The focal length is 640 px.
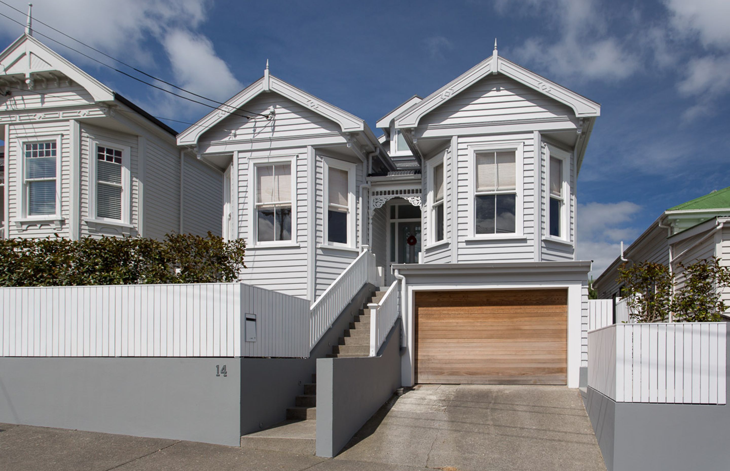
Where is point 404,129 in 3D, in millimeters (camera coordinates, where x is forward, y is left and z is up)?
(14133, -871, 2324)

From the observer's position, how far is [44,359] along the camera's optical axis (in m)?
9.76

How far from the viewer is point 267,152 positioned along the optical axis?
15.0 m

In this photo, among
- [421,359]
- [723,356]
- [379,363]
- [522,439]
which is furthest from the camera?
[421,359]

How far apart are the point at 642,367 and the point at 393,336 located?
538 centimetres

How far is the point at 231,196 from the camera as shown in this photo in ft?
50.2

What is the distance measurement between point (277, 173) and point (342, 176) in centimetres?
155

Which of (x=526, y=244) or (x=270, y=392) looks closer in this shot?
(x=270, y=392)

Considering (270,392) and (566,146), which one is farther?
(566,146)

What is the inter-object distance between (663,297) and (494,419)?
3194 mm

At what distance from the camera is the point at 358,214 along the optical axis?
15297mm

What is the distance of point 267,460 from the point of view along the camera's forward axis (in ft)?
27.2

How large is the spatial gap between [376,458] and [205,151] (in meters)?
9.21

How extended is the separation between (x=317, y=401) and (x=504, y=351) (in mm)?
5490

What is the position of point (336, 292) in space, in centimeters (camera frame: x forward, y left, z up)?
(1252, 54, -110)

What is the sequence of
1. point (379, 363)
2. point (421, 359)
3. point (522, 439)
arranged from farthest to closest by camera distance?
1. point (421, 359)
2. point (379, 363)
3. point (522, 439)

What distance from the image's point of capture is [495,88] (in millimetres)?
13969

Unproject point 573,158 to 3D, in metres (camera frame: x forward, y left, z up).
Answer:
(14.41, -4.68, 1.72)

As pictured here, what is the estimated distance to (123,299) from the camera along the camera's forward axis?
9.61m

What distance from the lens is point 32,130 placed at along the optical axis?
49.5 ft

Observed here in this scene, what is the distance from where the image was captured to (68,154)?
14.9 m

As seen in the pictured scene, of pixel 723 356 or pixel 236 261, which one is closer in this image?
pixel 723 356

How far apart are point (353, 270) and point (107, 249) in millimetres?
5000
